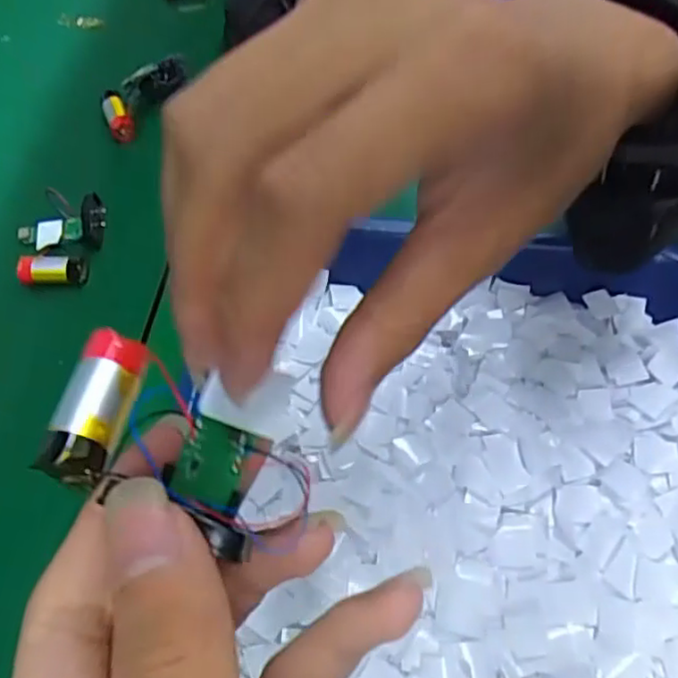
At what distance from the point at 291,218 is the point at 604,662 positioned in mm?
234

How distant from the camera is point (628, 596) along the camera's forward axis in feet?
0.885

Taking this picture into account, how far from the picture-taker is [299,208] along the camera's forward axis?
0.365 ft

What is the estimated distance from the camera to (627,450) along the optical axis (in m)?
0.294

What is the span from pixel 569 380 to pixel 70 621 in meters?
0.249

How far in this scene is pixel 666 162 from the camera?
221mm

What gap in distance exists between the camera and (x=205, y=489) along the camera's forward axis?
141mm

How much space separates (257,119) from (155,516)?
0.078m

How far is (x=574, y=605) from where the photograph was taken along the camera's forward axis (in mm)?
267

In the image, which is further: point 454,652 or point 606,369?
point 606,369

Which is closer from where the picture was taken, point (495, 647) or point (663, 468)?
point (495, 647)

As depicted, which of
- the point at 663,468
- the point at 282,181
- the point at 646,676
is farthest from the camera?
the point at 663,468

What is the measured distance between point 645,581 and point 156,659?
0.234 m

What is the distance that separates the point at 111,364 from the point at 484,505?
7.13 inches

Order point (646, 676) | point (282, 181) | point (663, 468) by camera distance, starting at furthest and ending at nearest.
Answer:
point (663, 468) → point (646, 676) → point (282, 181)

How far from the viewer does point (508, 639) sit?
26.1 centimetres

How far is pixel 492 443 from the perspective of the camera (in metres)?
0.290

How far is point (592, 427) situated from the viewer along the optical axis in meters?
0.302

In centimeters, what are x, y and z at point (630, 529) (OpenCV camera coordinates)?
(12.1, 7.9, 28.1)

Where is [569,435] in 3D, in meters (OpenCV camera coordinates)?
(0.102, 0.043, 0.298)

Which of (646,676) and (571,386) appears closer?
(646,676)

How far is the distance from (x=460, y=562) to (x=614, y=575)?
62 mm

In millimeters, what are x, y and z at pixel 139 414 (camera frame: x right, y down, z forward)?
(-46, 17, 148)
